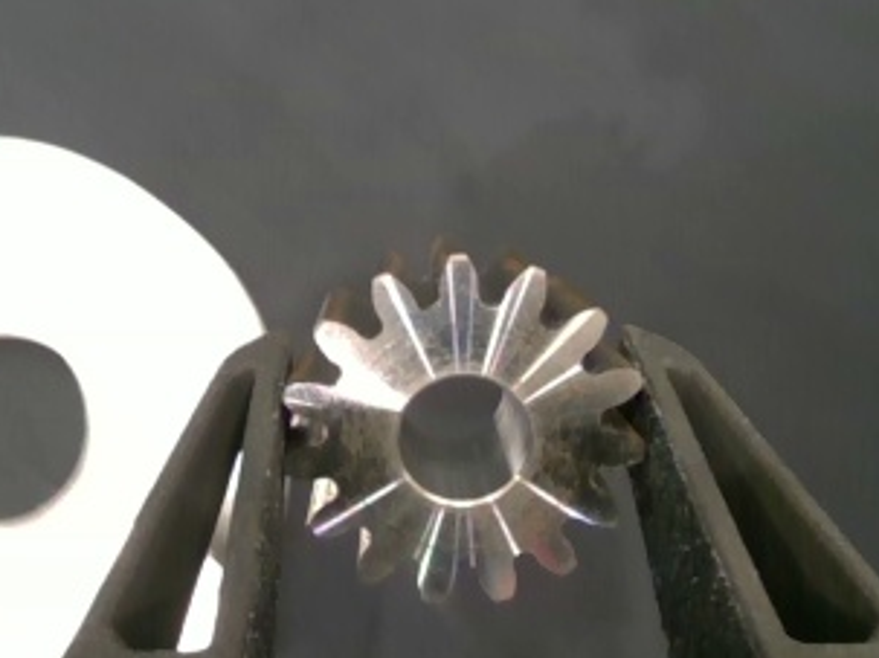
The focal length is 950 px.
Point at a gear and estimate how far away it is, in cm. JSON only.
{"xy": [456, 346], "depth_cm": 10.4}
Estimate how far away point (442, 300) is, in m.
0.102
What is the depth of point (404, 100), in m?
0.227
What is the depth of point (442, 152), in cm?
22.8
